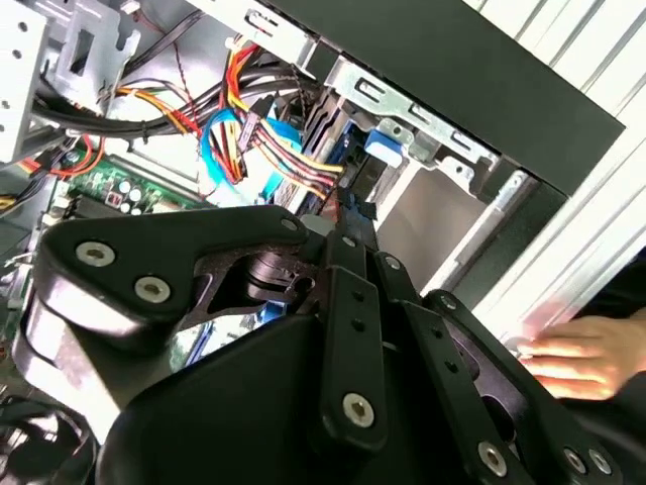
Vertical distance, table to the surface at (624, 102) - 0.0 centimetres.
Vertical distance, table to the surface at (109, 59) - 5.4 centimetres.
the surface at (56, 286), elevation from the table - 27.4 centimetres.
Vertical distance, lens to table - 33.2 centimetres.
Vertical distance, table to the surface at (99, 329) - 27.6 centimetres.
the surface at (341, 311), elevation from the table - 26.3 centimetres.
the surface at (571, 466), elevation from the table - 28.7 centimetres.
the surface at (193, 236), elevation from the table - 25.1 centimetres.
